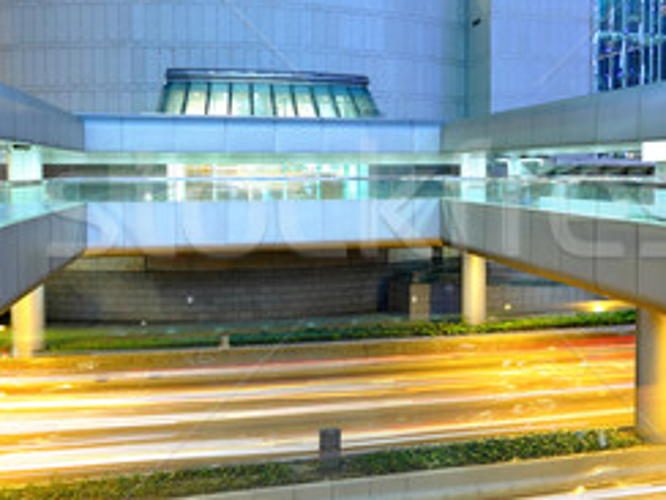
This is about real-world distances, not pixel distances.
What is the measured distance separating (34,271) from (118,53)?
23922mm

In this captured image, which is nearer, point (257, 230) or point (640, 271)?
point (640, 271)

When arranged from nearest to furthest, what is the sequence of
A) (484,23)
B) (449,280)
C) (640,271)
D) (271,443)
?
(640,271) < (271,443) < (449,280) < (484,23)

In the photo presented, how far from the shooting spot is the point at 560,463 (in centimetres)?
1604

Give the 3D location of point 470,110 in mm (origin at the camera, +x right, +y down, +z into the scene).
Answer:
(7706, -7714, 42655)

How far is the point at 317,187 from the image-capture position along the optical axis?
2544 cm

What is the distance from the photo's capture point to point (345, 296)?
1353 inches

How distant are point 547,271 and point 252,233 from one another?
10237 millimetres

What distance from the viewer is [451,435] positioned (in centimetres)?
1823

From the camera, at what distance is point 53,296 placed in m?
34.7

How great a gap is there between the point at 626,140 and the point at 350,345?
11946mm

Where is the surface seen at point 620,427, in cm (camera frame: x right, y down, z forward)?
(687, 420, 1837)

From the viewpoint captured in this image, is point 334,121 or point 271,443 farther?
point 334,121

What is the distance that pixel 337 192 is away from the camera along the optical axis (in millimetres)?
25441

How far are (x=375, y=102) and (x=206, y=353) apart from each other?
1874cm

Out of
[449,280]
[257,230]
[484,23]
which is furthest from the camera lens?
[484,23]

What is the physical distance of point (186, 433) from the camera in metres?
19.1

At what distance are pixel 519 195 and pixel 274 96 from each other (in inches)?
808

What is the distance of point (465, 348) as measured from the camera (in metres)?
26.7

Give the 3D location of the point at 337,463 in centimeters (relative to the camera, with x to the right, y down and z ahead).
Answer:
(16, 421, 1611)

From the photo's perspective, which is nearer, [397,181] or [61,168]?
[397,181]

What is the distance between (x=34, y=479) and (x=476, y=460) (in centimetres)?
880

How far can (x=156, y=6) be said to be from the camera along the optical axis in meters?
38.7
